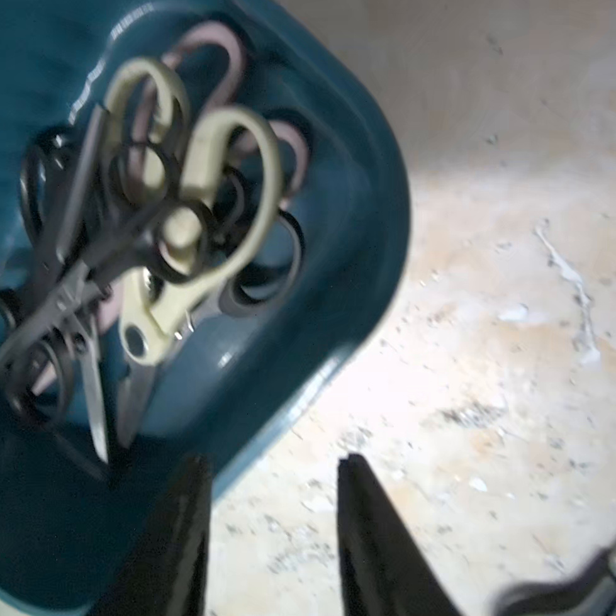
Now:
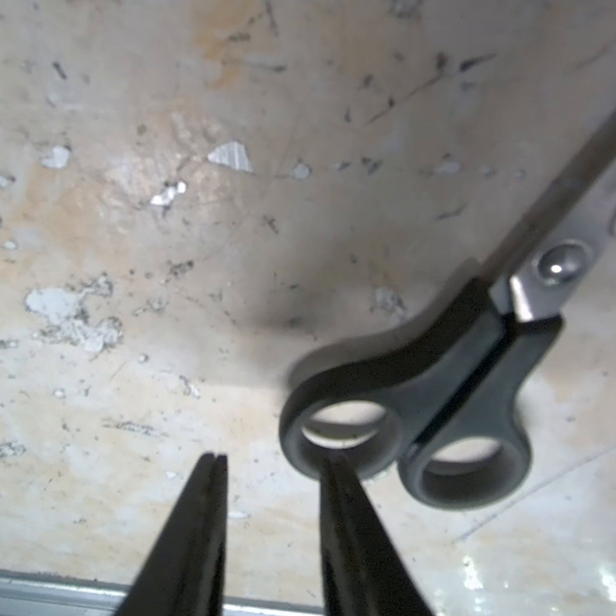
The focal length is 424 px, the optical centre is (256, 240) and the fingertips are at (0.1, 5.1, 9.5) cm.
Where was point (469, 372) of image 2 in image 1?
[603, 612]
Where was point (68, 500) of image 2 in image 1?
out of view
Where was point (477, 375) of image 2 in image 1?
[607, 615]
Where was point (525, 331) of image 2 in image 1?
out of view
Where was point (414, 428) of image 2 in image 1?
out of view
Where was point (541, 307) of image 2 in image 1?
out of view
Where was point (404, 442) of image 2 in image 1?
out of view
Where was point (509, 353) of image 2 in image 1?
out of view
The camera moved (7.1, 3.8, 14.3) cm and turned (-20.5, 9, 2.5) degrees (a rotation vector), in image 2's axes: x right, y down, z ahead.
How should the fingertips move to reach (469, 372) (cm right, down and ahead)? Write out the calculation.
Match in image 1: (603, 612)
Lens distortion: small
Without the rotation = (603, 612) rotated by (20.5, -9, -2.5) degrees = (463, 371)
Disparity in x = 463 - 469 = -6 px, too small to triangulate
Depth by eye: about 9.0 cm
Right of the camera: about 4.5 cm
Down from the camera: about 2.6 cm
Offset = (right, down, depth) - fingertips = (4.5, 2.6, 9.0) - (0.1, 5.1, 9.5) = (4.4, -2.5, -0.5) cm
Between the fingers? no
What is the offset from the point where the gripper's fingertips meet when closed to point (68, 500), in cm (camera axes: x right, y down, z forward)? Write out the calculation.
Match in image 1: out of view, so can't triangulate
Depth by eye: about 14.8 cm
Right of the camera: about -6.6 cm
Down from the camera: about 8.5 cm
Offset = (right, down, depth) - fingertips = (-6.6, 8.5, 14.8) - (0.1, 5.1, 9.5) = (-6.7, 3.4, 5.3) cm
Between the fingers? no
